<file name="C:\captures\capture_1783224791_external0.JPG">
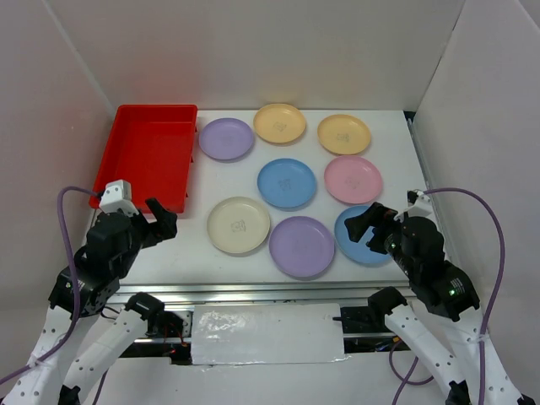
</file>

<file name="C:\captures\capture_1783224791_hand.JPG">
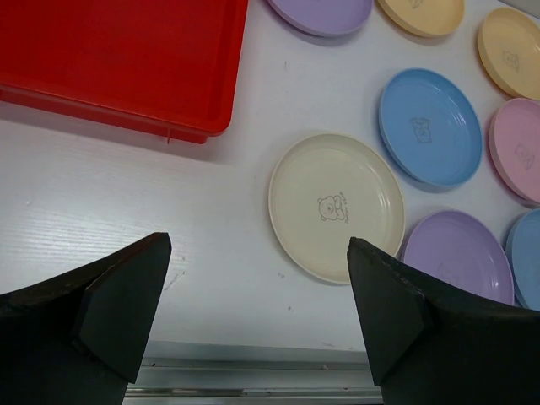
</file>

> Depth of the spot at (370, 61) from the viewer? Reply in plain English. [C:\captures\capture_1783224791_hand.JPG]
The camera is separated from the spot at (370, 61) by 0.525m.
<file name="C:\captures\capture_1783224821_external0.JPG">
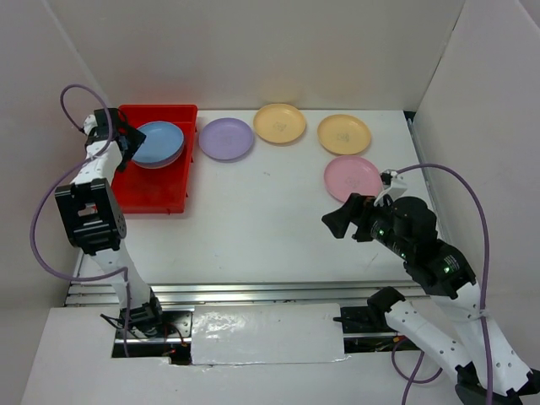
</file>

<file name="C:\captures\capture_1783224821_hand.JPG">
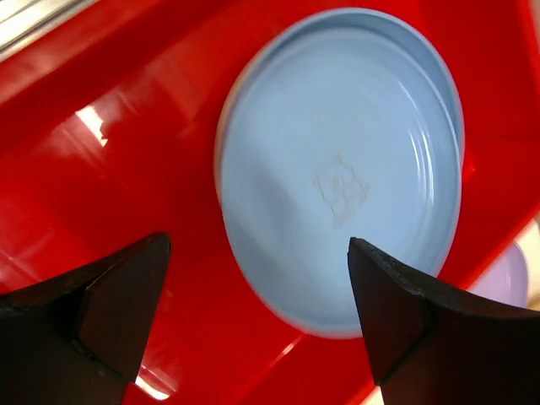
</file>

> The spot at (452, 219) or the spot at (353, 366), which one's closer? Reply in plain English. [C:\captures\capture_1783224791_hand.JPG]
Of the spot at (353, 366) and the spot at (452, 219), the shallower in depth is the spot at (353, 366).
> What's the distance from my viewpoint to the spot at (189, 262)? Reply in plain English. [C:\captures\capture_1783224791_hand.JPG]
From the look of it, the spot at (189, 262) is 0.371m from the camera.
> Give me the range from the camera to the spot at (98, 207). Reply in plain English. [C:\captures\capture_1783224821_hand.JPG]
The camera depth at the spot at (98, 207) is 0.215m.
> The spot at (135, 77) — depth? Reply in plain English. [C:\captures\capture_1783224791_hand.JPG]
The spot at (135, 77) is at a depth of 0.395m.
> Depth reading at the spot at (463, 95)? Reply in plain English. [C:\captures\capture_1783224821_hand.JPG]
From the look of it, the spot at (463, 95) is 0.298m from the camera.
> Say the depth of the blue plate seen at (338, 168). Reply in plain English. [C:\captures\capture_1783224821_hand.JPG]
The distance from the camera to the blue plate seen at (338, 168) is 0.244m.
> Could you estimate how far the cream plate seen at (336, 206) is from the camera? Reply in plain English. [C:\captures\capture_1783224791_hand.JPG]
The camera depth at the cream plate seen at (336, 206) is 0.447m.
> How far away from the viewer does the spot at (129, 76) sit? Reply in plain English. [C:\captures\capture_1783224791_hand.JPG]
The spot at (129, 76) lies at roughly 0.392m from the camera.
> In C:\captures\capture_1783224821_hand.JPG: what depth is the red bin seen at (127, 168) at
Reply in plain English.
The distance between the lens and the red bin seen at (127, 168) is 0.217m.
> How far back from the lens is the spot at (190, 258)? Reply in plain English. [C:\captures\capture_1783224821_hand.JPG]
The range from the camera to the spot at (190, 258) is 0.246m.
